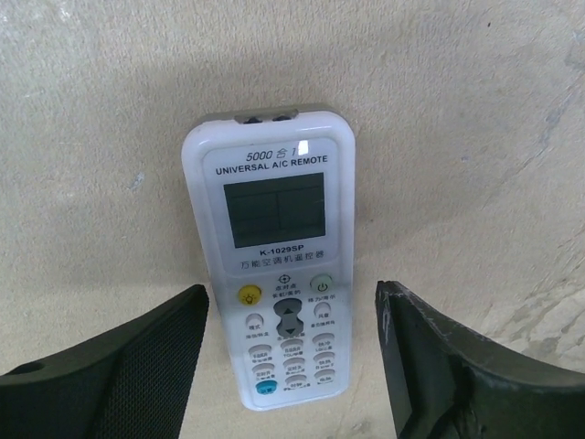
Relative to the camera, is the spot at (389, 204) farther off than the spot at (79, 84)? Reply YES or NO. YES
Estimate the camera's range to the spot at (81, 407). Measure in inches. ~2.8 in
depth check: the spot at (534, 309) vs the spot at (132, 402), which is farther the spot at (534, 309)
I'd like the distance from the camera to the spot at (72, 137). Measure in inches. ~4.8 in
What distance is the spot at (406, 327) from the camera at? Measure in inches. ~4.8 in
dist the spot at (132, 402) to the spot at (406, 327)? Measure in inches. ~3.1 in
